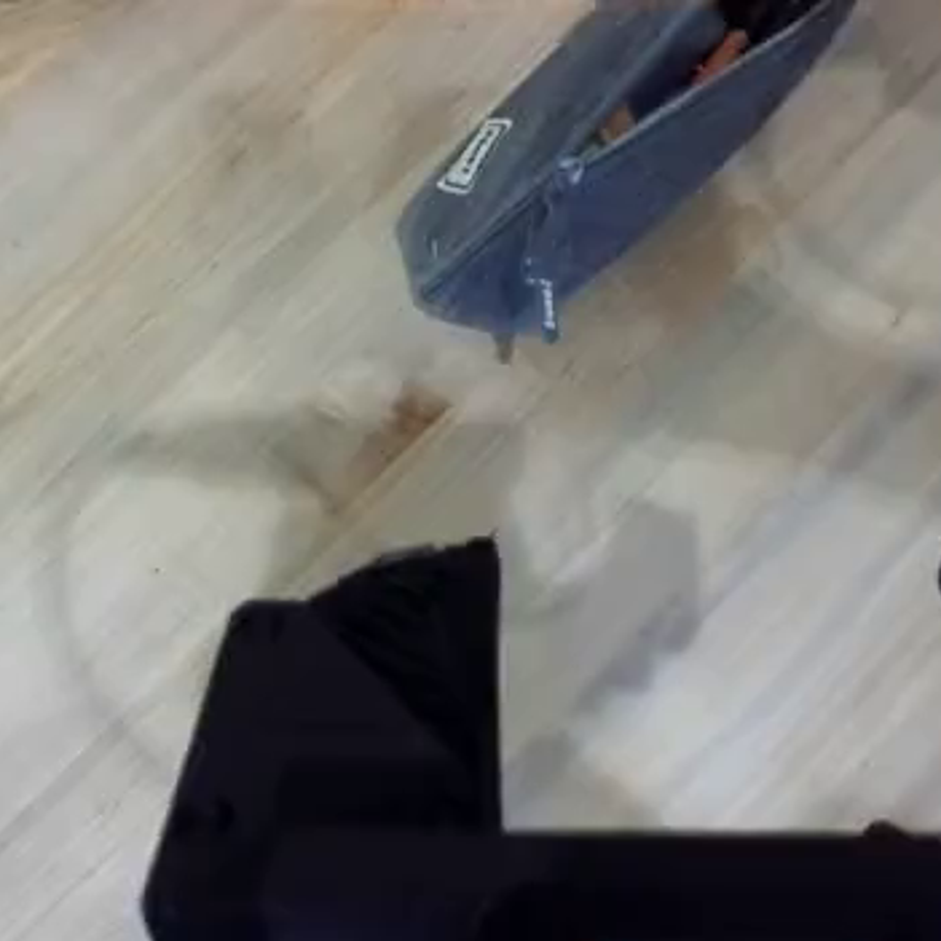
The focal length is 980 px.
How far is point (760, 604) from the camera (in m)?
0.469
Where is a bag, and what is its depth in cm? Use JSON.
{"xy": [591, 162], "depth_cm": 36.2}
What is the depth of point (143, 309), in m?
0.428
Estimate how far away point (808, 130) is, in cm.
48.0
